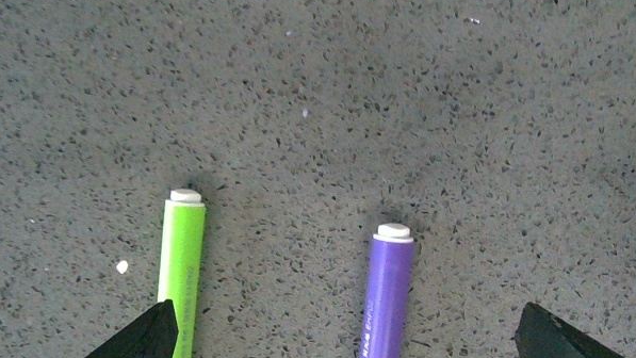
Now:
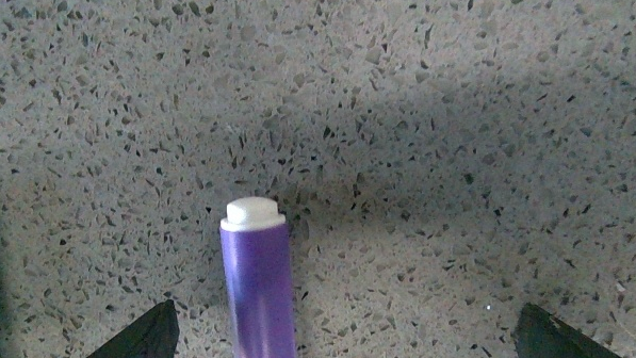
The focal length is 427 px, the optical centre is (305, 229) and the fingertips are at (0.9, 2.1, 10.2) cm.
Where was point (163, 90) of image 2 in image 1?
[347, 150]
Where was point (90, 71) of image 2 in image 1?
[303, 131]
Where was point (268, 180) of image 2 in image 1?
[402, 214]
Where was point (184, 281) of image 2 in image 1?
[334, 270]
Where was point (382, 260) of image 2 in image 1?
[464, 275]
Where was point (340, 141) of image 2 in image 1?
[450, 198]
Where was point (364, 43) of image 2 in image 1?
[475, 144]
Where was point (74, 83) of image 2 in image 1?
[291, 136]
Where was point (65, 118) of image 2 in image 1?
[280, 156]
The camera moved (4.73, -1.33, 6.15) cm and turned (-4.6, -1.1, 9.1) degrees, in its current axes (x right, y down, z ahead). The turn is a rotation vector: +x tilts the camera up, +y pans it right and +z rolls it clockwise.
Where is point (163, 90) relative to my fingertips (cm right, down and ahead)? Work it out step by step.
Match in image 1: (347, 150)
Lens distortion: small
With the camera's turn undone = (347, 150) rotated by (4.6, 1.1, -9.1) degrees = (340, 107)
Shift in x = 340 − 163 = 177 px
Pixels from centre = 340 − 305 = 35 px
Depth = (focal length × move right − pixels from centre × move ahead) ÷ shift = (427 × 4.73 − 35 × 6.15) ÷ 177 = (2019.71 − 215.25) ÷ 177 = 1804.46 ÷ 177 = 10.2 cm
Right of the camera = (x − centre x) × depth ÷ focal length = (163 − 305) × 10.2 ÷ 427 = -3.4 cm
Down from the camera = (y − centre y) × depth ÷ focal length = (90 − 229) × 10.2 ÷ 427 = -3.3 cm
Offset = (right, down, depth) − fingertips = (-3.4, -3.3, 10.2) − (0.9, 2.1, 10.2) = (-4.3, -5.4, 0.0) cm
Between the fingers? no
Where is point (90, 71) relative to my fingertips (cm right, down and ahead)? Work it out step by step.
Match in image 1: (303, 131)
Lens distortion: small
With the camera's turn undone = (303, 131) rotated by (4.6, 1.1, -9.1) degrees = (293, 95)
Shift in x = 293 − 90 = 203 px
Pixels from centre = 293 − 305 = -12 px
Depth = (focal length × move right − pixels from centre × move ahead) ÷ shift = (427 × 4.73 − (-12) × 6.15) ÷ 203 = (2019.71 − (-73.8)) ÷ 203 = 2093.51 ÷ 203 = 10.3 cm
Right of the camera = (x − centre x) × depth ÷ focal length = (90 − 305) × 10.3 ÷ 427 = -5.2 cm
Down from the camera = (y − centre y) × depth ÷ focal length = (71 − 229) × 10.3 ÷ 427 = -3.8 cm
Offset = (right, down, depth) − fingertips = (-5.2, -3.8, 10.3) − (0.9, 2.1, 10.2) = (-6.1, -5.9, 0.1) cm
Between the fingers? no
